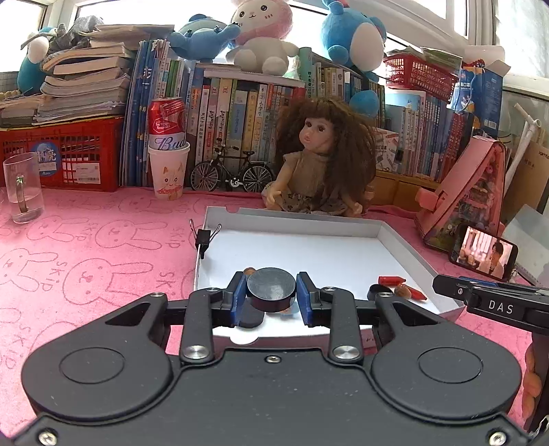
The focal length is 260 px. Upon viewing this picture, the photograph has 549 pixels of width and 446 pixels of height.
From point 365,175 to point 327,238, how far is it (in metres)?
0.140

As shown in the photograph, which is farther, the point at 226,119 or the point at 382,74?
the point at 382,74

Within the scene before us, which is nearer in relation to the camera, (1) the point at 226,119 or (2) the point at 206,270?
(2) the point at 206,270

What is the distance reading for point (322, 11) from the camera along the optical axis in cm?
52.2

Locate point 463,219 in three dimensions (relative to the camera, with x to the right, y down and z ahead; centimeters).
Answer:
(38.1, 0.5, 40.8)

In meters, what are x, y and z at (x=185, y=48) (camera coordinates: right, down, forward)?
(-0.182, -0.351, 0.429)

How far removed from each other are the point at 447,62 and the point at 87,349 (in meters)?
0.723

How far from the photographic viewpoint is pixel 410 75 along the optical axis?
1.705 ft

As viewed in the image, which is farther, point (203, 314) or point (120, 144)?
point (120, 144)

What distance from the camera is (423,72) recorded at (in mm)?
510

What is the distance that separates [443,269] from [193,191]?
49.2 cm

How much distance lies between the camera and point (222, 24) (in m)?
0.431

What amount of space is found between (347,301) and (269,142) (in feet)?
1.557

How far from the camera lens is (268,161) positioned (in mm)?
537

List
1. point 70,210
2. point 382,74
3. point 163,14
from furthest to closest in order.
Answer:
point 382,74
point 163,14
point 70,210

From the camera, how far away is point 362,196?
1.517 ft

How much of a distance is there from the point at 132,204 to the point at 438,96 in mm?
784

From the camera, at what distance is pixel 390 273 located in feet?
1.114

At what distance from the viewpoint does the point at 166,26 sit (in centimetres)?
37.8

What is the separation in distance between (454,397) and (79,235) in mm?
402

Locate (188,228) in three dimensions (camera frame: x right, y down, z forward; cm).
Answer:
(-12.5, 1.7, 36.5)

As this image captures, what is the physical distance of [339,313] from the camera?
82 mm

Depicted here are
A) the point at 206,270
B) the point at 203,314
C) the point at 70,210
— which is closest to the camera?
the point at 203,314
